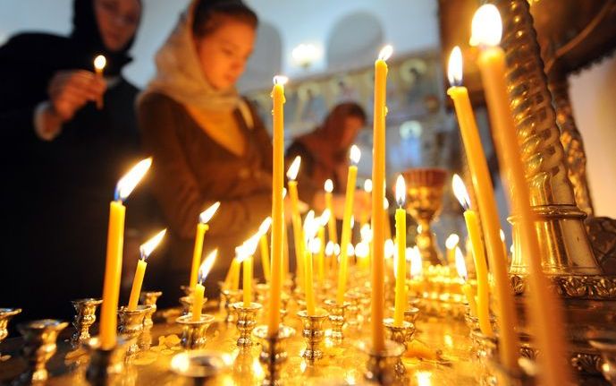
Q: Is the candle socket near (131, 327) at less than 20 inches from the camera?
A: yes
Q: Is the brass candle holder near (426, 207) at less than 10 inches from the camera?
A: no
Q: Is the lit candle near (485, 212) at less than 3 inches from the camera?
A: no
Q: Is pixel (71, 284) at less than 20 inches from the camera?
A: no
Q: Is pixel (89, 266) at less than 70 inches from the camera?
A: yes
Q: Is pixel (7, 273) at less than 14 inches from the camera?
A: no
